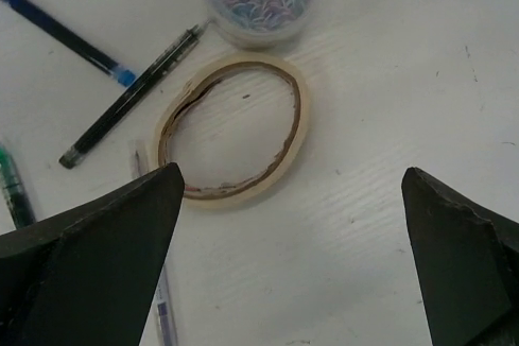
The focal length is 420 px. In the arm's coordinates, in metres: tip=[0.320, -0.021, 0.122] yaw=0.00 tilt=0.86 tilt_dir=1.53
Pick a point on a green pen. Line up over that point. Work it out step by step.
Green pen: pixel (15, 194)
Spot straight below the gripper: (291, 154)
Gap right in the image ~ -0.166 m
Gap up in the image ~ -0.026 m
Image right, in the arm's axes = (cos(yaw), sin(yaw)) = (cos(0.00), sin(0.00)) = (1.000, 0.000)
Image up, in the arm's axes = (-sin(yaw), cos(yaw)) = (0.000, 1.000)
Move = gap right * image right + gap up * image up = -0.166 * (1.000, 0.000) + (-0.026) * (0.000, 1.000) = (-0.166, -0.026) m
Goal = tip + move = (0.320, -0.021) + (-0.166, -0.026) = (0.154, -0.047) m
Length of the move = sqrt((-0.166)**2 + (-0.026)**2) = 0.168 m
Lined up to begin with (within 0.02 m)? 0.168 >= 0.02, so no
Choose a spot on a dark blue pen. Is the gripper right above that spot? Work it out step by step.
Dark blue pen: pixel (83, 48)
Spot straight below the gripper: (291, 154)
Gap right in the image ~ -0.122 m
Gap up in the image ~ 0.062 m
Image right, in the arm's axes = (cos(yaw), sin(yaw)) = (cos(0.00), sin(0.00)) = (1.000, 0.000)
Image up, in the arm's axes = (-sin(yaw), cos(yaw)) = (0.000, 1.000)
Move = gap right * image right + gap up * image up = -0.122 * (1.000, 0.000) + 0.062 * (0.000, 1.000) = (-0.122, 0.062) m
Goal = tip + move = (0.320, -0.021) + (-0.122, 0.062) = (0.198, 0.041) m
Length of the move = sqrt((-0.122)**2 + 0.062**2) = 0.137 m
Lined up (within 0.02 m)? 0.137 >= 0.02, so no
